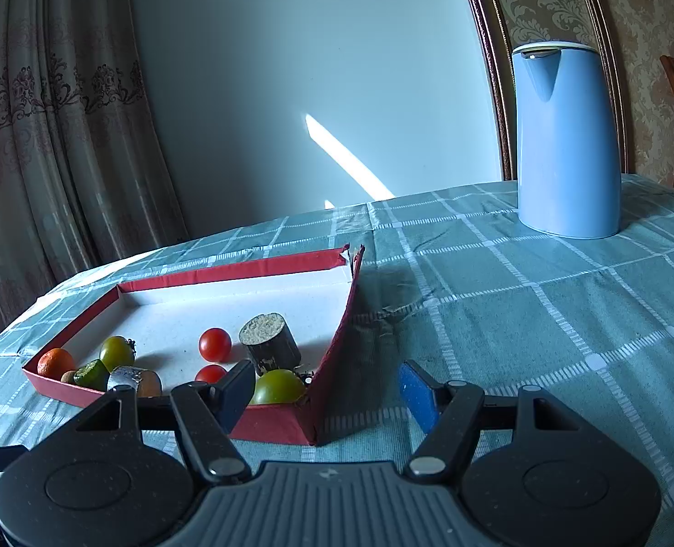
The tall blue kettle near [567, 140] is at a depth of 28.9cm.
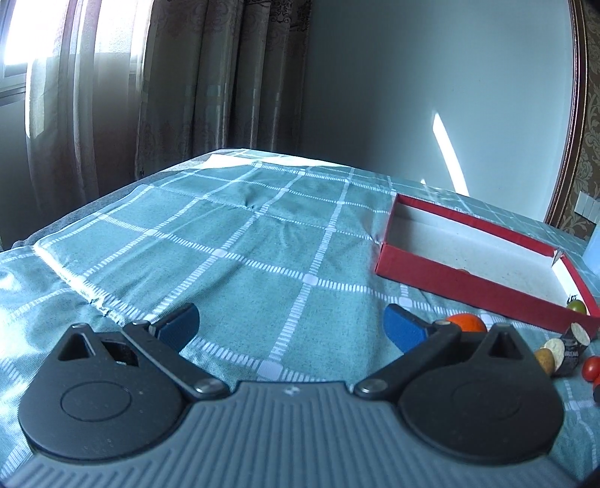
The red box near [479, 278] is at a depth of 21.1cm.
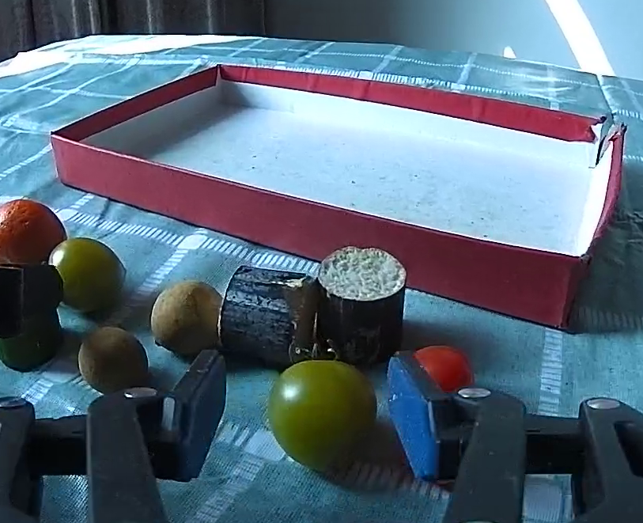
The spot at [28, 170] is at a depth of 37.9cm.
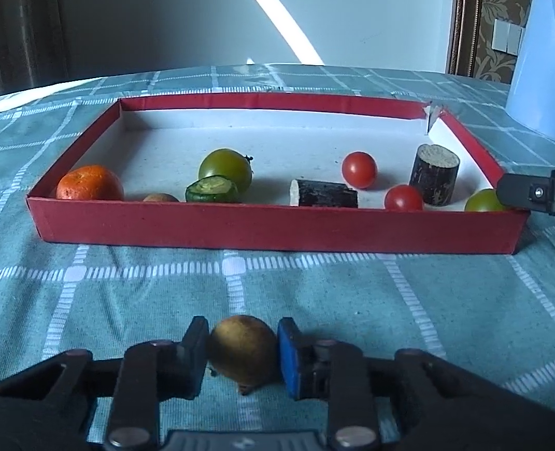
The kettle near [554, 66] is at a depth of 39.9cm.
